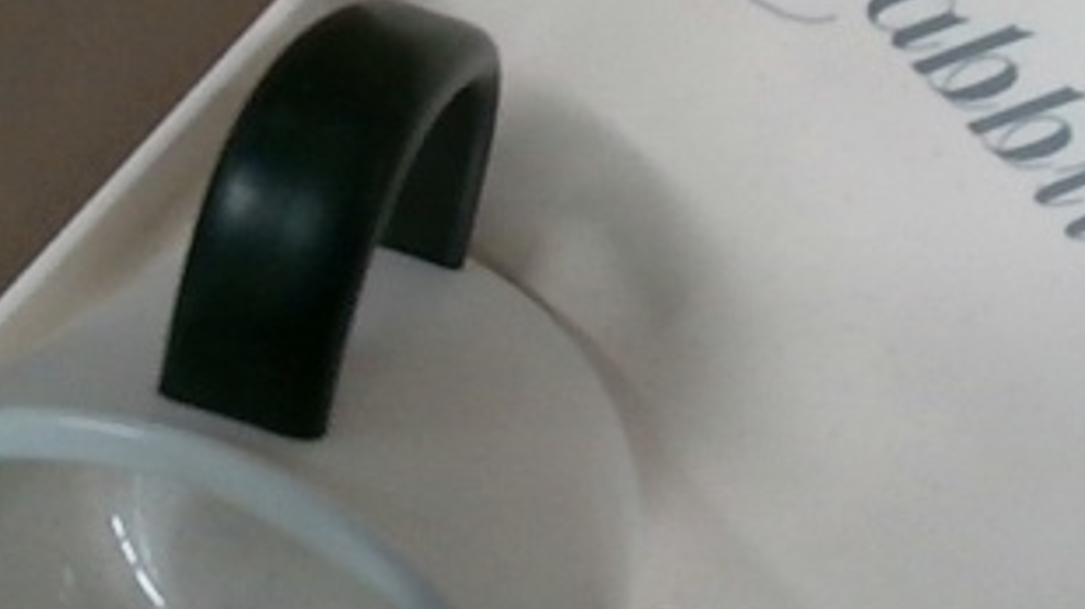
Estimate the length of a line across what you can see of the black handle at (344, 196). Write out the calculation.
Actual size ≈ 4.4 cm
Edge pixels: (267, 429), (409, 4)
Size in the image = sqrt((409 - 267)^2 + (429 - 4)^2) = 448 px
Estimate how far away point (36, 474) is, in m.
0.178
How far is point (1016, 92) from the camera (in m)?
0.184
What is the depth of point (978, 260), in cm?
19.0
